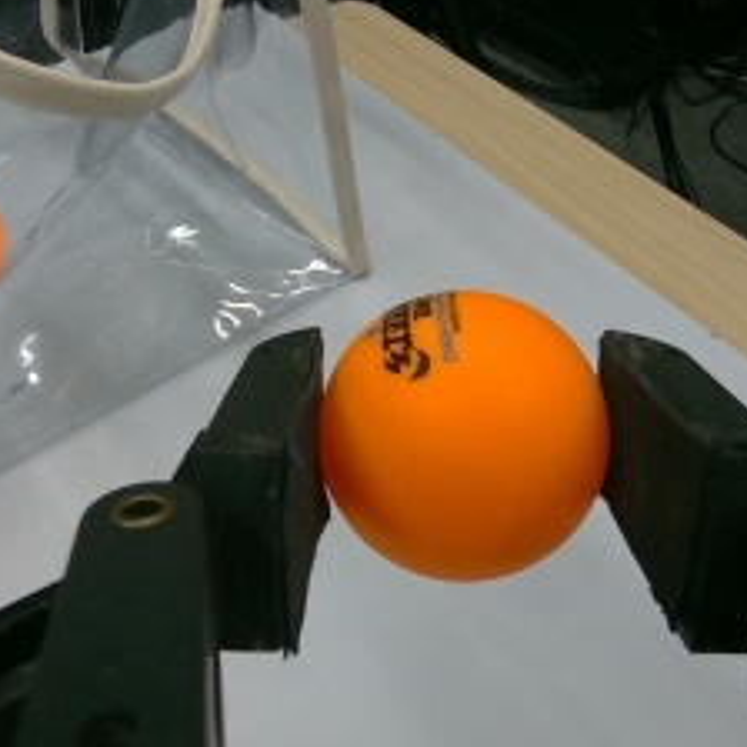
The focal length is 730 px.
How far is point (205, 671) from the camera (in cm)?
5.0
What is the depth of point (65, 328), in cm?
32.7
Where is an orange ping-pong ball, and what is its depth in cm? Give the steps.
Position in the image: (465, 438)
Edge pixels: (321, 436), (608, 436)
Span in the image = 608 - 321 = 287 px
Real span ≈ 3.5 cm
Distance = focal length * real span / span in the image = 730 * 3.5 / 287 = 8.9 cm
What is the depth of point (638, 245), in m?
0.409
